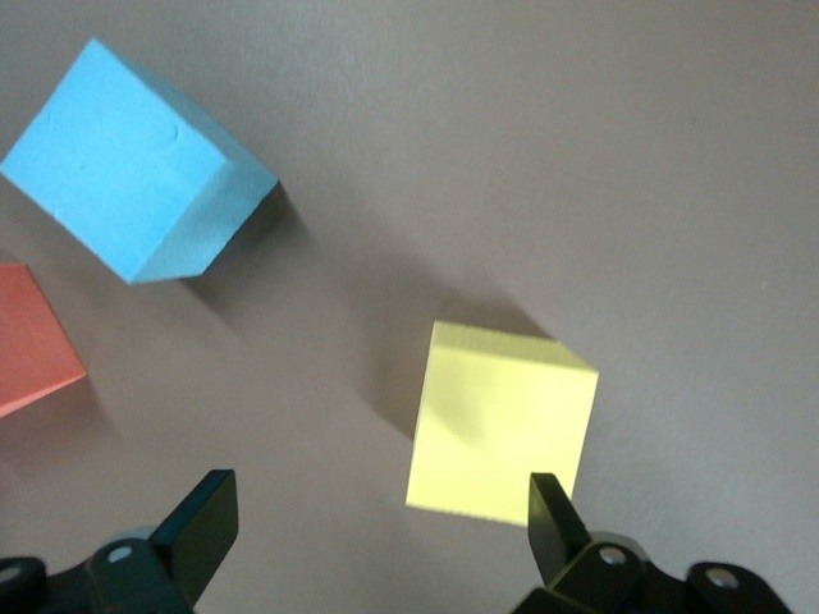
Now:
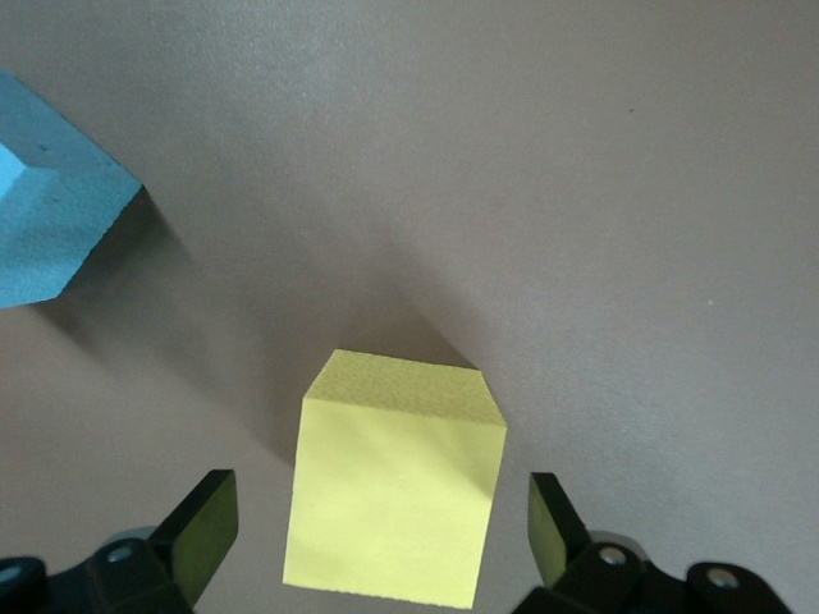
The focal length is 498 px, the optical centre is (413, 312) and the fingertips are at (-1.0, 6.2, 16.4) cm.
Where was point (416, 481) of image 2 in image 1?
[520, 418]
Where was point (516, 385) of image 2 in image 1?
[589, 356]
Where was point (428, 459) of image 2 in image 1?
[530, 400]
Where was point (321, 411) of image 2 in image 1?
[445, 356]
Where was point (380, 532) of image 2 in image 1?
[489, 460]
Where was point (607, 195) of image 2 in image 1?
[672, 191]
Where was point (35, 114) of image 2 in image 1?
[207, 121]
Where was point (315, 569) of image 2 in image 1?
[433, 491]
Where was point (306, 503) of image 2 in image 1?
[430, 432]
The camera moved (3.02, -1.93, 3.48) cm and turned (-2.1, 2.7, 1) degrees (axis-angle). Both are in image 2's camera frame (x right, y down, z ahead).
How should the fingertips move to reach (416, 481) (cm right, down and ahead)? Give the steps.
Match in image 1: (520, 418)
Lens distortion: small
Without the rotation = (520, 418) rotated by (2.1, -2.7, -1) degrees = (497, 397)
Shift in y = 397 - 481 = -84 px
Pixels from centre = 397 - 312 = 85 px
Depth = (focal length * move down - pixels from centre * move ahead) / shift = (498 * (-1.93) - 85 * 3.48) / (-84) = (-961.14 - 295.8) / (-84) = -1256.94 / (-84) = 15.0 cm
Right of the camera = (x - centre x) * depth / focal length = (416 - 413) * 15.0 / 498 = 0.1 cm
Down from the camera = (y - centre y) * depth / focal length = (481 - 312) * 15.0 / 498 = 5.1 cm
Offset = (right, down, depth) - fingertips = (0.1, 5.1, 15.0) - (-1.0, 6.2, 16.4) = (1.1, -1.1, -1.4) cm
Would the fingertips close on that exact spot? maybe
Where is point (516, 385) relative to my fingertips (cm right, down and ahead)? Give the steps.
Match in image 1: (589, 356)
Lens distortion: small
Without the rotation = (589, 356) rotated by (2.1, -2.7, -1) degrees = (563, 334)
Shift in y = 334 - 385 = -51 px
Pixels from centre = 334 - 312 = 22 px
Depth = (focal length * move down - pixels from centre * move ahead) / shift = (498 * (-1.93) - 22 * 3.48) / (-51) = (-961.14 - 76.56) / (-51) = -1037.7 / (-51) = 20.3 cm
Right of the camera = (x - centre x) * depth / focal length = (516 - 413) * 20.3 / 498 = 4.2 cm
Down from the camera = (y - centre y) * depth / focal length = (385 - 312) * 20.3 / 498 = 3.0 cm
Offset = (right, down, depth) - fingertips = (4.2, 3.0, 20.3) - (-1.0, 6.2, 16.4) = (5.2, -3.2, 3.9) cm
Would the fingertips close on that exact spot? no
